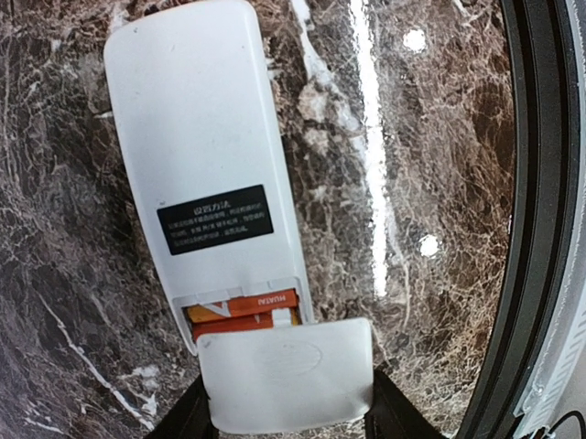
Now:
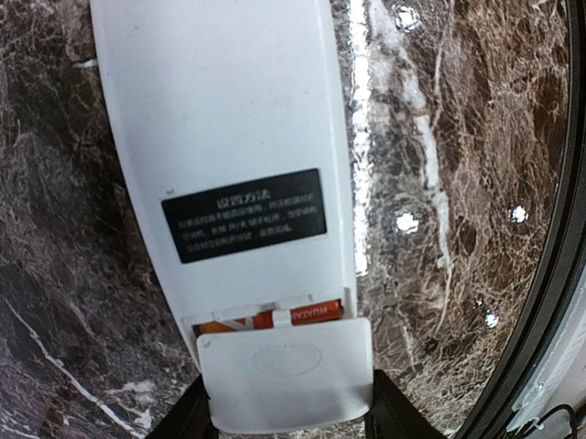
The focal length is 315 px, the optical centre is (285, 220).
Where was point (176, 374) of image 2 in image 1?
[175, 359]
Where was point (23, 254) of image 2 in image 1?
[56, 257]
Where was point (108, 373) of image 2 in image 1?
[120, 359]
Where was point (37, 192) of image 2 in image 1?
[69, 208]
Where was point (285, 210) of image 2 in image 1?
[241, 215]
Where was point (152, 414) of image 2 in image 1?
[157, 400]
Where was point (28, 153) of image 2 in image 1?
[63, 179]
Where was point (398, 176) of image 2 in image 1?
[341, 187]
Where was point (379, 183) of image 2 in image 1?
[325, 193]
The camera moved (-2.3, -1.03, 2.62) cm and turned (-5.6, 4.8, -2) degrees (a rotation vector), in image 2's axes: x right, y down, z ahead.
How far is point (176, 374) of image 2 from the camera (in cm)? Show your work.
Match in image 1: (175, 359)
Lens distortion: too large to triangulate
Estimated depth ≈ 11.3 cm
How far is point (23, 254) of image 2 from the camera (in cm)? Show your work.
Match in image 1: (56, 257)
Lens distortion: too large to triangulate
Estimated depth ≈ 8.4 cm
